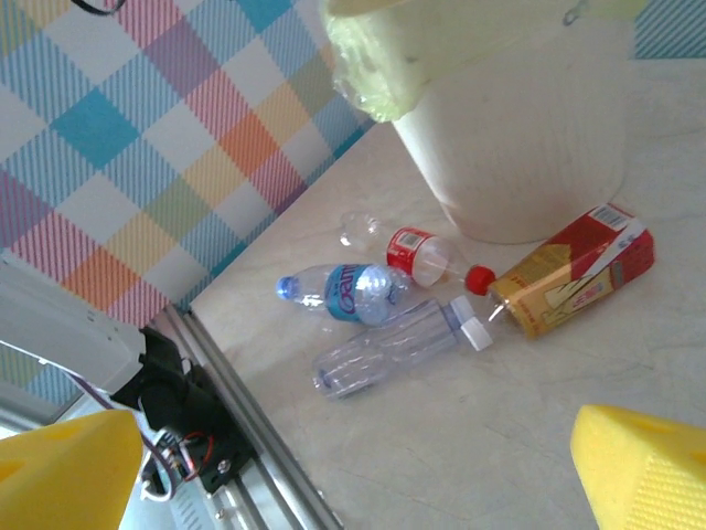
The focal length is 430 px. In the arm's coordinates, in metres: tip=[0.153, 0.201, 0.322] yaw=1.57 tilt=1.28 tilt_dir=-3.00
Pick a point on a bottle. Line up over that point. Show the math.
Bottle: at (427, 256)
Where the gripper would land: below the image
Offset right in the image ≈ -0.034 m
Offset up in the image ≈ 0.319 m
Image right, in the arm's axes = (cos(yaw), sin(yaw)) = (cos(1.57), sin(1.57)) = (0.001, 1.000)
Image up, in the arm's axes = (-sin(yaw), cos(yaw)) = (-1.000, 0.001)
Move = offset right × image right + offset up × image up = -0.034 × (0.001, 1.000) + 0.319 × (-1.000, 0.001) = (-0.319, -0.034) m
Target = tip + move = (0.153, 0.201) + (-0.319, -0.034) = (-0.166, 0.167) m
Distance to move = √((-0.319)² + (-0.034)²) = 0.321 m
Lined up to begin with (within 0.02 m)? 0.321 ≥ 0.02, so no
